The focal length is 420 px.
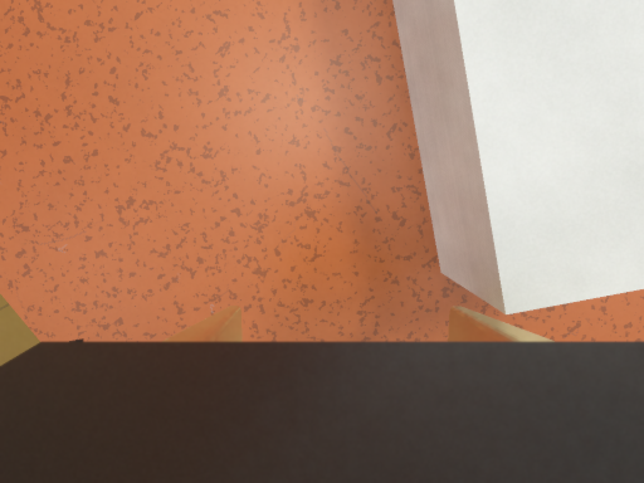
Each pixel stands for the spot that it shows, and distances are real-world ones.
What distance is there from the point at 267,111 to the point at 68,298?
0.126 m

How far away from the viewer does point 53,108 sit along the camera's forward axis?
0.613 feet

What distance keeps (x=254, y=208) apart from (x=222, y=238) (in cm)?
2.0

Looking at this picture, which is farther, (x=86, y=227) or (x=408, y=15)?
(x=86, y=227)

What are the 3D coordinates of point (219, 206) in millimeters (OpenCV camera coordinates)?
(-46, -16, 189)

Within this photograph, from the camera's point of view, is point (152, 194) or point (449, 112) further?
point (152, 194)

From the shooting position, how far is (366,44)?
0.595 ft

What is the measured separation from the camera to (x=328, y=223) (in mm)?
189

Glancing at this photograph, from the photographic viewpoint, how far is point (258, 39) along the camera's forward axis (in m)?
0.182

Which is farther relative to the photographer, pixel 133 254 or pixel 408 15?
pixel 133 254

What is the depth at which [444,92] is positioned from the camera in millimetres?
135

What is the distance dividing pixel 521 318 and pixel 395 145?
97mm

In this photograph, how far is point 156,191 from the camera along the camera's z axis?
0.621 ft

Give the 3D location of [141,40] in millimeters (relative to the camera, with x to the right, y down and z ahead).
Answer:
(-79, -87, 183)

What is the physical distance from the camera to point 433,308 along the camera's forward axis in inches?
7.55

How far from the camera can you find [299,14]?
18.1cm

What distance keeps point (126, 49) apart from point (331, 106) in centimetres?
9.3
